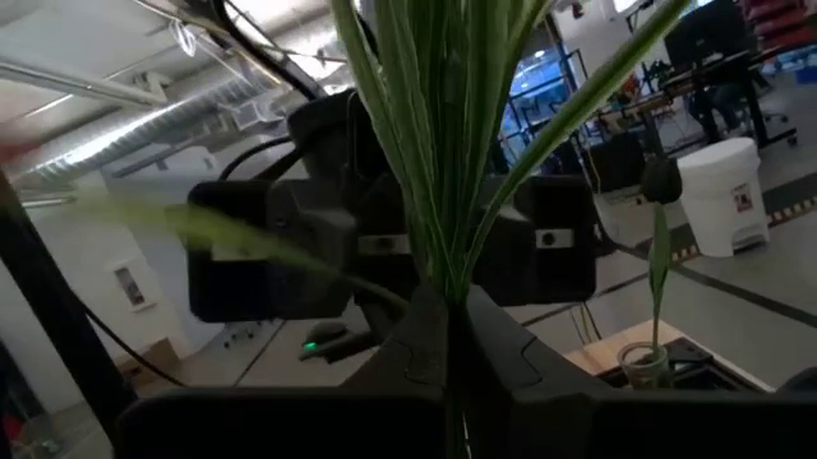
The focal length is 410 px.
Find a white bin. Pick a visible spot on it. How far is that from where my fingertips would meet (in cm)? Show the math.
Where the fingertips would meet: at (452, 302), depth ~ 10.9 cm
White bin: at (721, 196), depth ~ 238.6 cm
Ahead = object depth - fingertip depth = 238.6 - 10.9 = 227.7 cm
Right of the fingertips ~ 179.2 cm
Down from the fingertips ~ -22.2 cm
Straight-line distance = sqrt(ahead**2 + right**2 + down**2) = sqrt(227.7**2 + 179.2**2 + (-22.2)**2) = 290.6 cm
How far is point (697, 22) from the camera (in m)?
3.87
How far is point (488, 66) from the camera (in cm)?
9.4
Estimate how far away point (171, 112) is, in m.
4.48
